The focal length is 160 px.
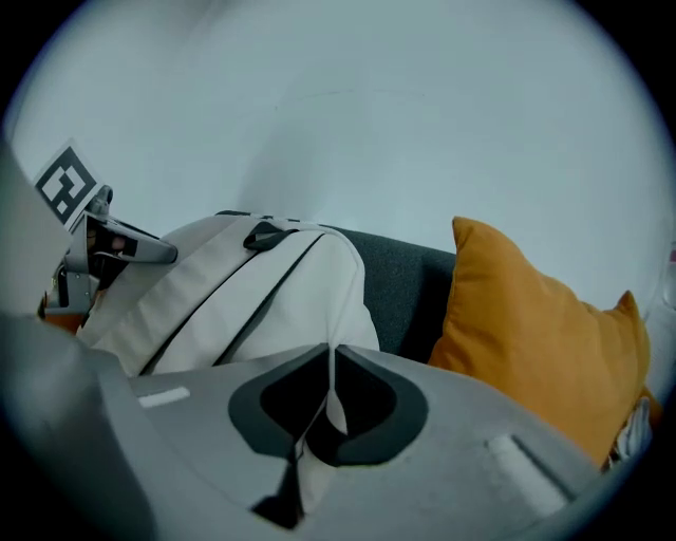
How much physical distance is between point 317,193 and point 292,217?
76 mm

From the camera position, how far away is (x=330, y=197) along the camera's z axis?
11.62 inches

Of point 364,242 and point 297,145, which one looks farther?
point 297,145

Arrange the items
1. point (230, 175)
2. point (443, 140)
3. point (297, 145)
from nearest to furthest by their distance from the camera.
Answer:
point (443, 140)
point (297, 145)
point (230, 175)

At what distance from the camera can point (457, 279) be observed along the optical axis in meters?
0.14

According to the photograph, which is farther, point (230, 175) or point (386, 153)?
point (230, 175)

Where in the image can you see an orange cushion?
[528, 328]

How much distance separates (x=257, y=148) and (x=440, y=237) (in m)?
0.45

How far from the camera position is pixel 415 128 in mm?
210

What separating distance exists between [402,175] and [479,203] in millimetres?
145

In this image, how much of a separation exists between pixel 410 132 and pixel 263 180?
32.6 centimetres

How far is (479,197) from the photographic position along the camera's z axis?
8.24 inches

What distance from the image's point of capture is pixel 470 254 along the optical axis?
122mm

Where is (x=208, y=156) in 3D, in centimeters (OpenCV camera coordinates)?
(-41.5, -35.8, 36.8)

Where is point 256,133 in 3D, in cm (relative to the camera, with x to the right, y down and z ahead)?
(-20.1, -33.4, 30.1)

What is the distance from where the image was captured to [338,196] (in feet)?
0.95

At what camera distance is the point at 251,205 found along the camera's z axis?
35.7cm

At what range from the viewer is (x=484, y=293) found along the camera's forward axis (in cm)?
10.4
